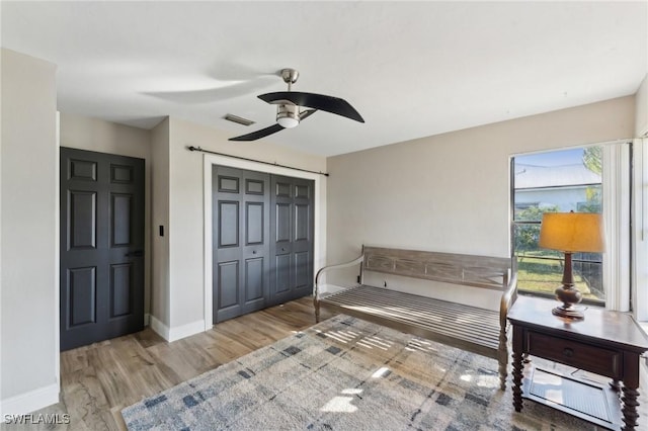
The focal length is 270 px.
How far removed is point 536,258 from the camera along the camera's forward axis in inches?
111

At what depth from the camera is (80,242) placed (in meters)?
2.68

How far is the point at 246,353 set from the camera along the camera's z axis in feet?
8.41

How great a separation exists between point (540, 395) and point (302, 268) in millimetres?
3111

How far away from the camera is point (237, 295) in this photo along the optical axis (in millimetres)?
3465

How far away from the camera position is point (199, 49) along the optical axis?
1.67m

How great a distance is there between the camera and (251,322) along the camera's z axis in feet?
10.9

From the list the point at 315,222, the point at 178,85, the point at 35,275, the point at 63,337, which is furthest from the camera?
the point at 315,222

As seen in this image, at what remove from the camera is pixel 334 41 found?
5.32 ft

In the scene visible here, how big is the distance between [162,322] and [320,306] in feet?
5.71

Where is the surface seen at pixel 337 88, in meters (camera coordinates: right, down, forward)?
(0.11, -1.04, 2.21)

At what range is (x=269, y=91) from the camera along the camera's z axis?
7.33ft

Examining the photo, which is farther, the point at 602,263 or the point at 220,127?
the point at 220,127

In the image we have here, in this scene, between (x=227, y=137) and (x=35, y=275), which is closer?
(x=35, y=275)

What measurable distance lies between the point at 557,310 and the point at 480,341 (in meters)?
0.58

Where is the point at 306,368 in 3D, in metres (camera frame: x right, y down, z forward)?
(-0.15, 1.30, 2.29)

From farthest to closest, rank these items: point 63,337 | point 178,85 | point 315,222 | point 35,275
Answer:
point 315,222 > point 63,337 > point 178,85 > point 35,275

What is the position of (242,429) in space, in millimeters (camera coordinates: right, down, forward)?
(-497, 1305, 1648)

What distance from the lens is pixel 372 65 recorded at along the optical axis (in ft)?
6.15

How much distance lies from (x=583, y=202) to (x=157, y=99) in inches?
160

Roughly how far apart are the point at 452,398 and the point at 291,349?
1.41 m

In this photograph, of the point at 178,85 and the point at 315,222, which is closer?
the point at 178,85

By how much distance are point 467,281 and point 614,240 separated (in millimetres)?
1245
